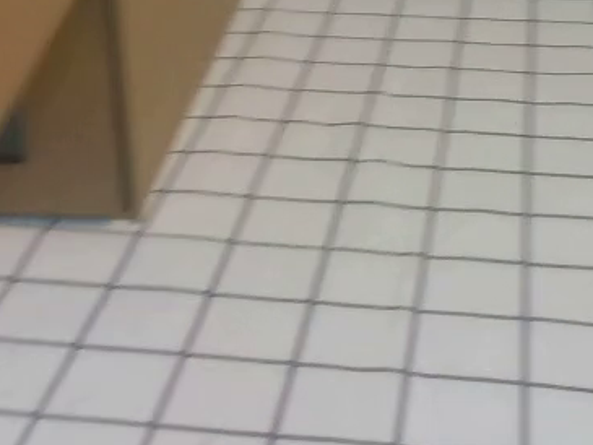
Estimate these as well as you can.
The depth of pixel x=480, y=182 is 0.515m.
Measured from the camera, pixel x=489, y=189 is 0.510m away.
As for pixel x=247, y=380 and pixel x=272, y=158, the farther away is pixel x=272, y=158.
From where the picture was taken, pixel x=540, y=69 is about 0.615m away.
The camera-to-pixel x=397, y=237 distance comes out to 0.479m.
